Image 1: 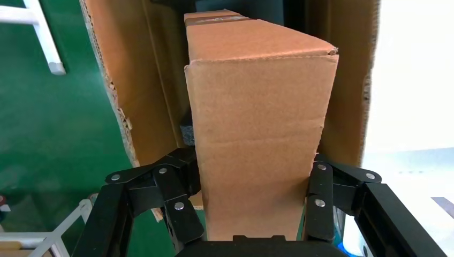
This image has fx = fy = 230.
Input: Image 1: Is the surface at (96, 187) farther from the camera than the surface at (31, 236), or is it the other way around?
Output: The surface at (96, 187) is more distant.
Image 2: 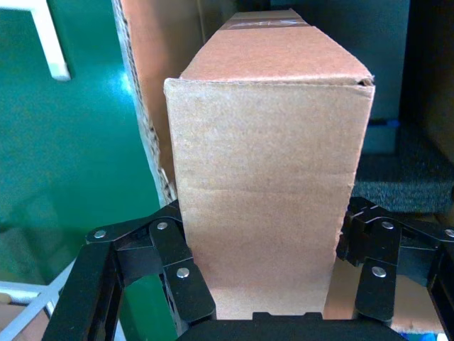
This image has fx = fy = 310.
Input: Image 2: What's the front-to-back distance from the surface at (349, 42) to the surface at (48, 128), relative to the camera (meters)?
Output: 0.79 m behind.
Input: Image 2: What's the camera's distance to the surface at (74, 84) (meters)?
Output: 1.11 m, roughly.
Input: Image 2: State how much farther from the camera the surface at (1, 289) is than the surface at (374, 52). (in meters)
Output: Estimated 0.72 m.
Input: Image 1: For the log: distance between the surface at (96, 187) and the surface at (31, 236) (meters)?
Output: The distance is about 0.40 m.
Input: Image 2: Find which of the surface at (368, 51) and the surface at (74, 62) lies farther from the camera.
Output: Farther: the surface at (74, 62)
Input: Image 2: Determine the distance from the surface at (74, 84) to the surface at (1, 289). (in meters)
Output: Just about 0.80 m.
